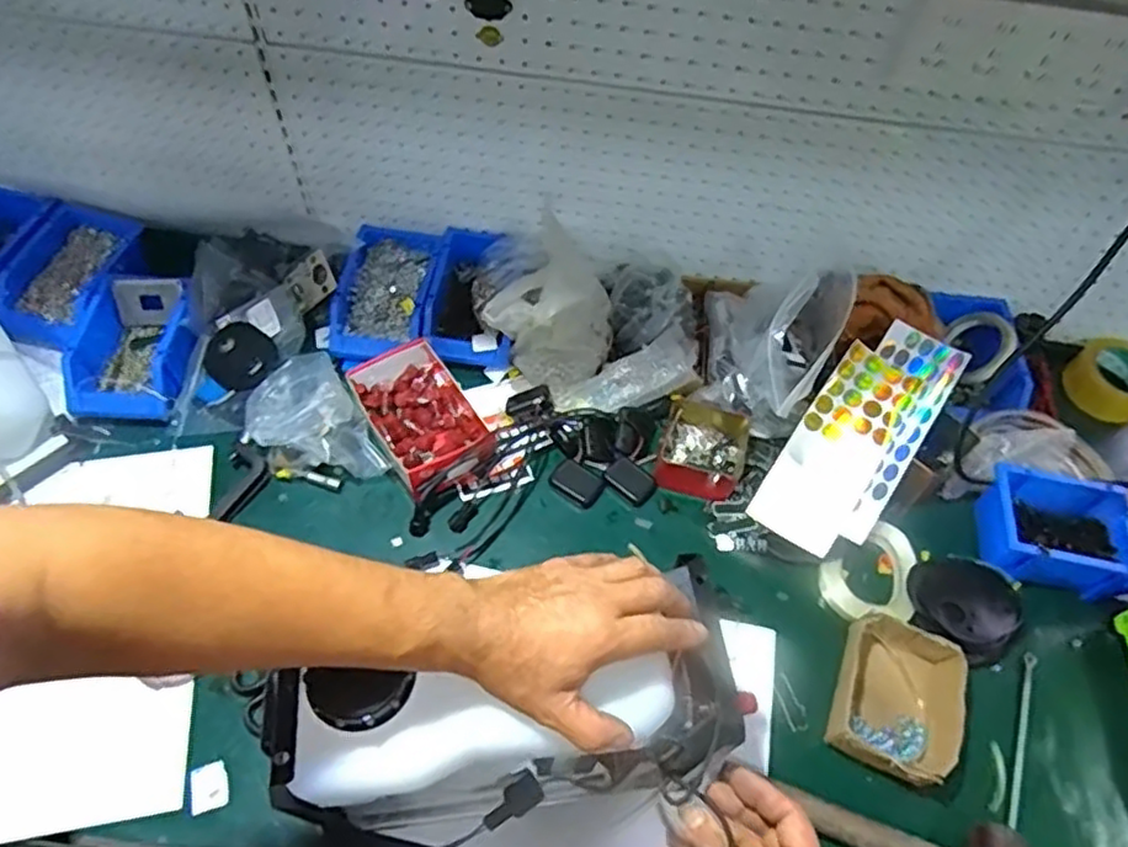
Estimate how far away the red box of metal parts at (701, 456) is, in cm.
89.9
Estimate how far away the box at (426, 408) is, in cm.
87.7
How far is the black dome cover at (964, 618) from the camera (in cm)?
79.0
